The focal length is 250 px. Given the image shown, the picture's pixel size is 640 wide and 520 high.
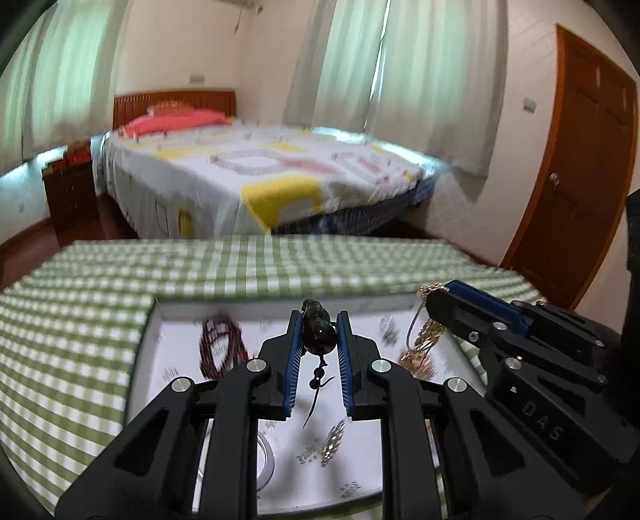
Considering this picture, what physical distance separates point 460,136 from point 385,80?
635 mm

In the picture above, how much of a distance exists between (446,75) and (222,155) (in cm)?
143.1

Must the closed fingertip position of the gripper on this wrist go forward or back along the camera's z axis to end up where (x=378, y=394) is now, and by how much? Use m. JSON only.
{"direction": "back", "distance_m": 0.062}

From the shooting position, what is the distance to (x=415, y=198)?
133.1 cm

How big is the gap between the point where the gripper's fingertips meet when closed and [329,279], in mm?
210

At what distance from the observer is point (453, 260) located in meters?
0.51

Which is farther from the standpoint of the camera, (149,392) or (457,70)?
(457,70)

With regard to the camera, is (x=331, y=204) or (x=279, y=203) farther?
(x=331, y=204)

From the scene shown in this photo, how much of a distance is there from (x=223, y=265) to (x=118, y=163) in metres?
1.23

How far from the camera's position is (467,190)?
1390mm

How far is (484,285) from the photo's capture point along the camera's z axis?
40.8 centimetres

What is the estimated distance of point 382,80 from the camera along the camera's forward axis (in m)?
1.34

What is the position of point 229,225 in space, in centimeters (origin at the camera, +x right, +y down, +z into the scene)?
(-17.1, -6.3, 44.2)

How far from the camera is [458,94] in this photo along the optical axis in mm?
1102

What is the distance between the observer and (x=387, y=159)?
1238mm

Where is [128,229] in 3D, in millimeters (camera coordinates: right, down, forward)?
(-1279, -189, 1269)

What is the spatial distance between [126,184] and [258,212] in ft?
3.09

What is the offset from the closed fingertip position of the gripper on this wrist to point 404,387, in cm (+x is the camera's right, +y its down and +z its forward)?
(2.7, 0.6, -6.4)

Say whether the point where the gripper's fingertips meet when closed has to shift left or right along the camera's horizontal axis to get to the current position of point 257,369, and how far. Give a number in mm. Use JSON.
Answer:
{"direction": "left", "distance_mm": 21}

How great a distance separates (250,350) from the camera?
0.23 m

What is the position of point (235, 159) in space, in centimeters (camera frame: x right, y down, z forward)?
(-24.3, -28.2, 63.6)

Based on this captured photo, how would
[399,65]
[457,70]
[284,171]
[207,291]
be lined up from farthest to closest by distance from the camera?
[399,65]
[457,70]
[284,171]
[207,291]

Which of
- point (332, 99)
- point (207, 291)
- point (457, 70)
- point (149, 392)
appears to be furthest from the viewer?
point (332, 99)

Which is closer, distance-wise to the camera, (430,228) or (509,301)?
(509,301)

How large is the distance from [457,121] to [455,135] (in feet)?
0.33

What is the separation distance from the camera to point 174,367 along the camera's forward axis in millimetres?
195

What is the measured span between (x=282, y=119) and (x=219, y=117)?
576 millimetres
